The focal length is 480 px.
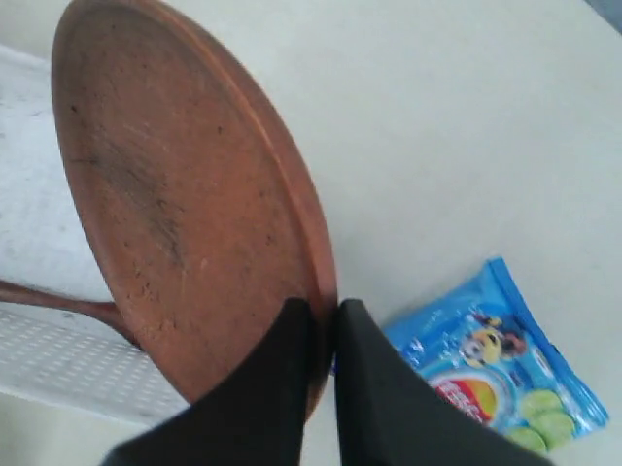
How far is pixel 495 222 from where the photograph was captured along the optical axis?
0.325 m

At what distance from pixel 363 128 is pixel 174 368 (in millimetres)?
196

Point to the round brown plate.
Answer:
[166,194]

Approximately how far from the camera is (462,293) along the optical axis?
315 millimetres

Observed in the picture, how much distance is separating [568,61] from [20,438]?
43.1 cm

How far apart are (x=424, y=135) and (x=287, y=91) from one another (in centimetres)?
9.6

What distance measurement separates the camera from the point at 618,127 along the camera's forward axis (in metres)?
0.333

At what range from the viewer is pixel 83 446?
0.992 ft

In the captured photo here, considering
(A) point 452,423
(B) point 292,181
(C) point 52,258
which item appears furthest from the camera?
(C) point 52,258

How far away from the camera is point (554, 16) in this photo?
1.075 feet

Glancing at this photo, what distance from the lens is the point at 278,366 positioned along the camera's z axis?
83 mm

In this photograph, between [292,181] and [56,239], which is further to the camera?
[56,239]

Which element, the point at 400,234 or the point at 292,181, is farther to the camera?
the point at 400,234

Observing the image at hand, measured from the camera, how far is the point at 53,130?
0.300 meters

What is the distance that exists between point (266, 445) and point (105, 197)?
6.54 inches

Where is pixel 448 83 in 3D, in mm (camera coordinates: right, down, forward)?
(93, -88, 322)

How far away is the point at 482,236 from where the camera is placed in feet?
1.067

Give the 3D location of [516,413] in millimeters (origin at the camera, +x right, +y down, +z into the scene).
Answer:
(125, 121, 293)

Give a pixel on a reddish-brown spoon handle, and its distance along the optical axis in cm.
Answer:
[53,298], 29.9 cm
